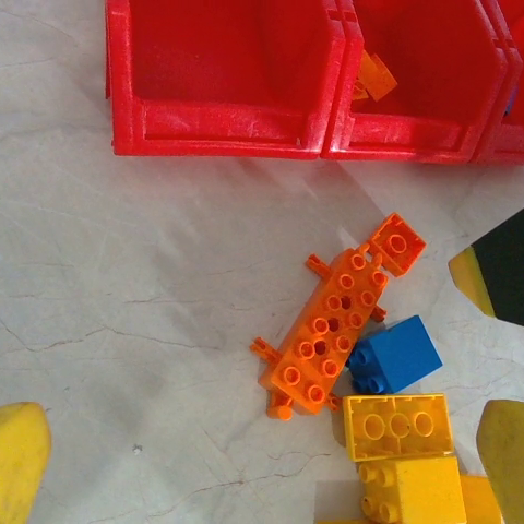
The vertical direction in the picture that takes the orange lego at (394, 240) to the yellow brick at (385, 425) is down.
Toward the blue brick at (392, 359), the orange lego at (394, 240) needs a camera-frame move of 1.9 cm left, 6.7 cm down and 5.5 cm back.
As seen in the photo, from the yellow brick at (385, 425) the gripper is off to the left.
